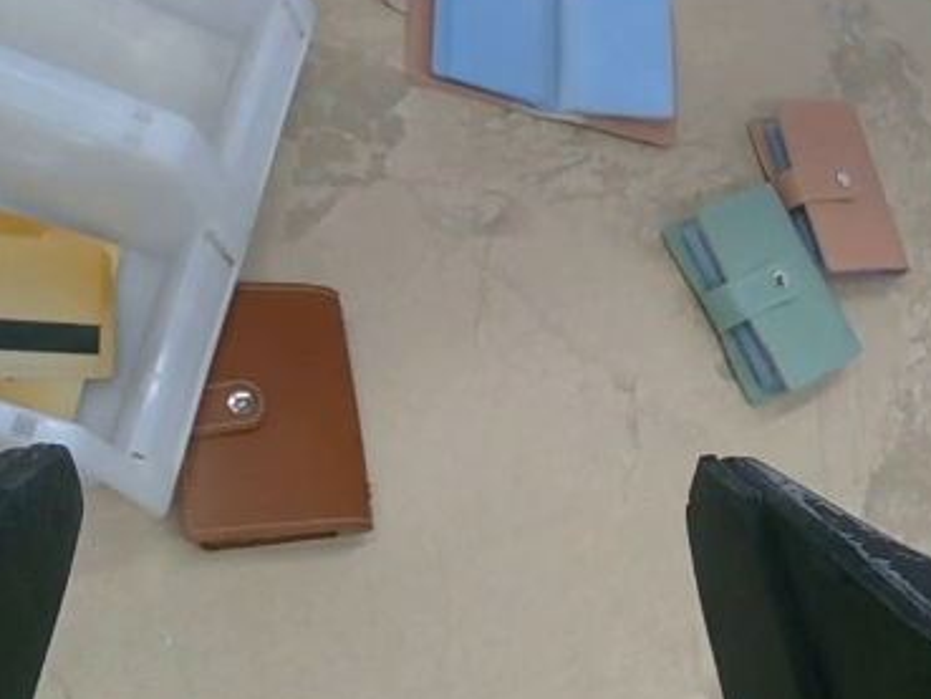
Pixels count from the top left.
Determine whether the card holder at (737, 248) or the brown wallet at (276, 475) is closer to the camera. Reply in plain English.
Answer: Should be the brown wallet.
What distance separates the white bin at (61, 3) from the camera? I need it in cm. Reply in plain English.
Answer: 48.6 centimeters, roughly.
